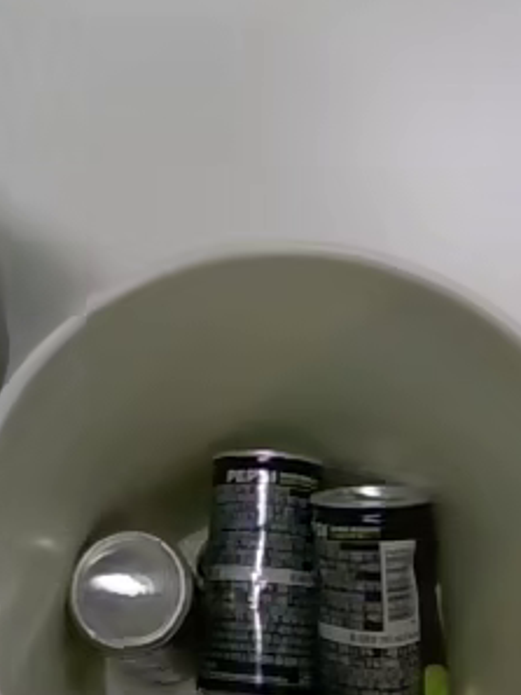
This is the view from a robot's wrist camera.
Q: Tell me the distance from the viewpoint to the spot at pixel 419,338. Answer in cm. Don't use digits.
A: thirty-four centimetres
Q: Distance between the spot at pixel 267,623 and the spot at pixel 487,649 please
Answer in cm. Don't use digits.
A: nine centimetres
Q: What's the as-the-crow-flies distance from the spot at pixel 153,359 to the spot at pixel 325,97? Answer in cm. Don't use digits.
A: thirty-nine centimetres
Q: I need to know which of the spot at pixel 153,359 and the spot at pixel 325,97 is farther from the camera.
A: the spot at pixel 325,97
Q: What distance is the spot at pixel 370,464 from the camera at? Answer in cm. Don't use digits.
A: forty-two centimetres
